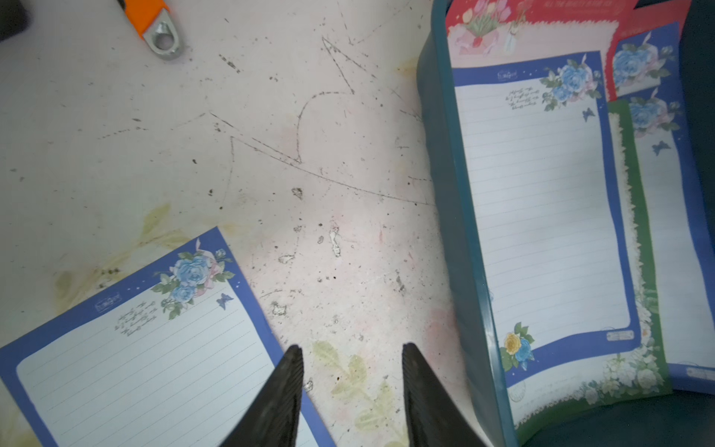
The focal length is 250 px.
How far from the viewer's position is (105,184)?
0.184 m

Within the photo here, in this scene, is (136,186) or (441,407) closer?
(441,407)

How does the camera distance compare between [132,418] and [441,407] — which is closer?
[441,407]

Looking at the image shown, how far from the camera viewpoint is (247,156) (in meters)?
0.199

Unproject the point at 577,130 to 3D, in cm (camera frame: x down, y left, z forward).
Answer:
(-7.1, -19.8, 22.1)

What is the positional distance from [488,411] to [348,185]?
7.09 inches

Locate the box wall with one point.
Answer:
(453, 232)

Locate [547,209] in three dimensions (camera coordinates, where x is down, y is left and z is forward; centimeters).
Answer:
(-0.7, -17.0, 21.8)

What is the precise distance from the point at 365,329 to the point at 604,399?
22.5cm

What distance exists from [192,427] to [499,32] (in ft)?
1.220

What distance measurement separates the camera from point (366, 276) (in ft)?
0.685

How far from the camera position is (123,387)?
0.182 m

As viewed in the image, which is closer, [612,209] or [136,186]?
[136,186]

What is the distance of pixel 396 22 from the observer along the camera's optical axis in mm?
218

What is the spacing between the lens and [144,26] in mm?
181

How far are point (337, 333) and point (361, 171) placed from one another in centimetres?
12.6

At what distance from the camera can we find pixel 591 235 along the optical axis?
0.222 meters

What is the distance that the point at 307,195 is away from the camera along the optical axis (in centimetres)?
20.4
